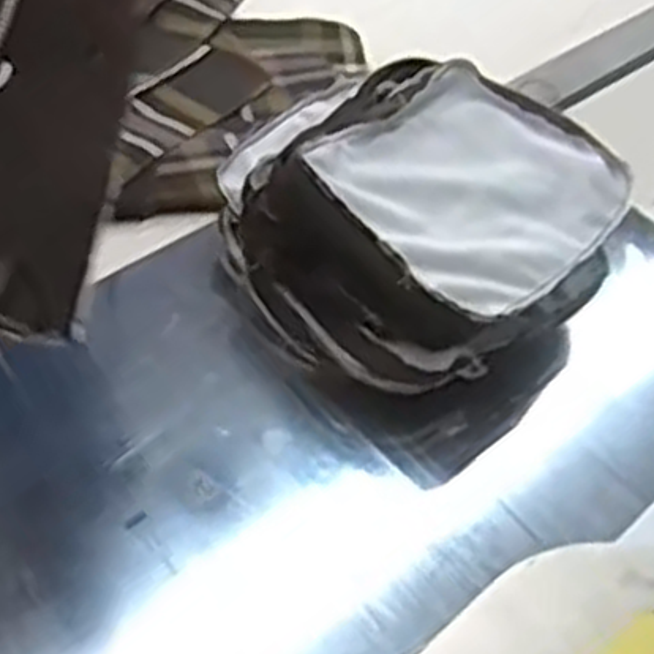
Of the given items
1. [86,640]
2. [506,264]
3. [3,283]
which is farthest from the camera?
[506,264]

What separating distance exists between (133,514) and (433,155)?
211 millimetres

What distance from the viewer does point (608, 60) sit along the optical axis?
718 millimetres

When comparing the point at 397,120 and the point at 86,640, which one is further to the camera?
the point at 397,120

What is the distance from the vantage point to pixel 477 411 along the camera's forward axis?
0.55m

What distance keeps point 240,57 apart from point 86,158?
351mm

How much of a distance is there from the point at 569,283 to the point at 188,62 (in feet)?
0.91

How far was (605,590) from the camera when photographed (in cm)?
48.6

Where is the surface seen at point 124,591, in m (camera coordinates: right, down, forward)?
(-0.081, 0.104, 0.459)

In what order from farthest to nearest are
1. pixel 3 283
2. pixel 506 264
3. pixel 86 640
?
1. pixel 506 264
2. pixel 86 640
3. pixel 3 283

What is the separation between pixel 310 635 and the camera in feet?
1.51

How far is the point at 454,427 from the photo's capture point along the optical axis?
548 millimetres

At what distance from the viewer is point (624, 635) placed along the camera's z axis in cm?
47.4

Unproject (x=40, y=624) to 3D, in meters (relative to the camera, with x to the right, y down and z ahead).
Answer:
(-0.112, 0.115, 0.449)

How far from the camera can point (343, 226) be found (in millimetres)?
488

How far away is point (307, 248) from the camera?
51.0 cm

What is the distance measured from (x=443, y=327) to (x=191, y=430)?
118mm

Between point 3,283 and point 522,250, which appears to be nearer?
point 3,283

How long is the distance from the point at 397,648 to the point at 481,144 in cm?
22.6

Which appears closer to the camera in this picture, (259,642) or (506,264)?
(259,642)

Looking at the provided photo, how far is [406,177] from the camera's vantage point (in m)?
0.52

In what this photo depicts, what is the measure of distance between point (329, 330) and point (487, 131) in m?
0.12

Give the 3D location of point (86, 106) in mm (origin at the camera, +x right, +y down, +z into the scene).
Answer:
(-78, -72, 360)
